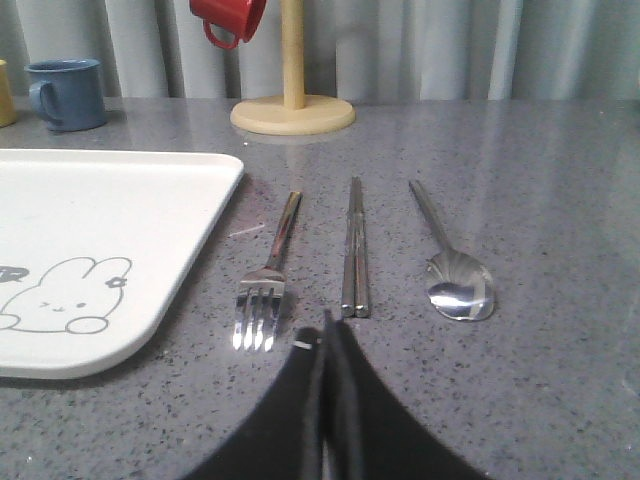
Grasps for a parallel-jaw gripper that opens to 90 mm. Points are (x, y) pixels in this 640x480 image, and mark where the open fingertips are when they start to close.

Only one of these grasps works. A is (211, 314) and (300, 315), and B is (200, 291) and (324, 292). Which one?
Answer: B

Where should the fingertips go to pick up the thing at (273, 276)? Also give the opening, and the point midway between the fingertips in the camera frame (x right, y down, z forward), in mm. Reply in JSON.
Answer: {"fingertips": [[222, 281], [308, 303]], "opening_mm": 53, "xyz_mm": [-28, 34, 267]}

